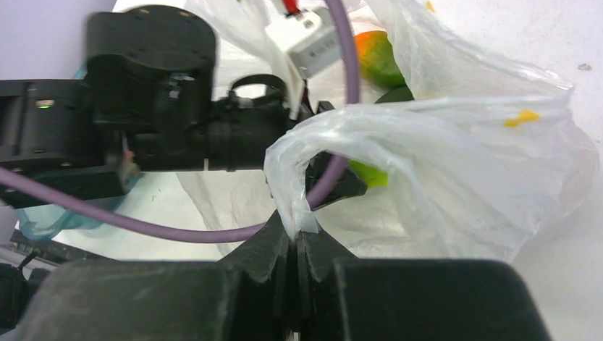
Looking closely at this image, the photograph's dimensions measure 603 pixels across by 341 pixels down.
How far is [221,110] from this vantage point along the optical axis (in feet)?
0.75

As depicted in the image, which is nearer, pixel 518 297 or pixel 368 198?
pixel 518 297

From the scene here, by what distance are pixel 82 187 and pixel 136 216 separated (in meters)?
0.34

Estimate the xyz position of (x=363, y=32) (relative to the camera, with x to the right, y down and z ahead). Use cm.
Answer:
(8.6, -19.1, 43.2)

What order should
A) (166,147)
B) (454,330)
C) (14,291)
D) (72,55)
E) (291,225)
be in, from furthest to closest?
1. (72,55)
2. (14,291)
3. (166,147)
4. (291,225)
5. (454,330)

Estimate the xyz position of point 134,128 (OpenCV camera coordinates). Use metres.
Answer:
(-0.104, -0.026, 0.194)

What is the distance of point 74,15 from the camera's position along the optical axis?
753 mm

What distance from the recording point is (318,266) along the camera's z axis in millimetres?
74

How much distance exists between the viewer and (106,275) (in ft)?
0.10

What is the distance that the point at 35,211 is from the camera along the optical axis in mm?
511

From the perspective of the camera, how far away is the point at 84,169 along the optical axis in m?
0.19

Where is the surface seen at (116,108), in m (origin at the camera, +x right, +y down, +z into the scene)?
(-0.107, -0.035, 0.179)

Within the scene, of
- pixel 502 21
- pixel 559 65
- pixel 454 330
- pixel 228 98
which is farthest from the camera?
pixel 502 21

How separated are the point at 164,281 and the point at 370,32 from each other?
16.24 inches

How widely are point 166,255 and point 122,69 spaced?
1.204ft

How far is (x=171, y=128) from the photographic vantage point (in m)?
0.20

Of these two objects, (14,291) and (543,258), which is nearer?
(543,258)

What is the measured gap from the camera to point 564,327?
0.27 m

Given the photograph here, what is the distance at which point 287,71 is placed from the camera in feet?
0.69

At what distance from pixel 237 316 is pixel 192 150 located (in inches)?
8.07

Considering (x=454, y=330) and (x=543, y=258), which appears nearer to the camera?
(x=454, y=330)

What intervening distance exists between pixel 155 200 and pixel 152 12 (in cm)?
39.5

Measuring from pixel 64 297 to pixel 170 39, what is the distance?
0.543 feet
